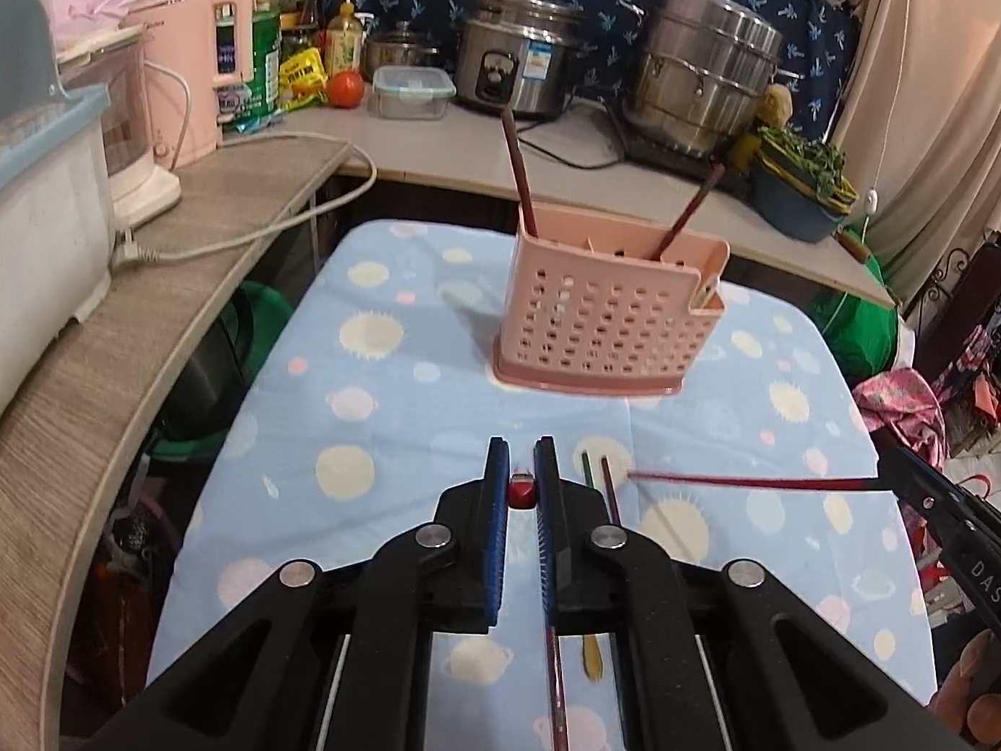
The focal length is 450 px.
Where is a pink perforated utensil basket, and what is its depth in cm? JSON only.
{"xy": [598, 319], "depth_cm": 34.3}
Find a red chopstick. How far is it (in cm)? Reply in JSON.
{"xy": [526, 192], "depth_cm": 32.0}
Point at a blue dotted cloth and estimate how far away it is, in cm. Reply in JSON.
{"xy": [377, 404], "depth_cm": 35.0}
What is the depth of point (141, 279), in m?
0.296
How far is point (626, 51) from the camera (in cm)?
95.2
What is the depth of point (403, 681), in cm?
4.4
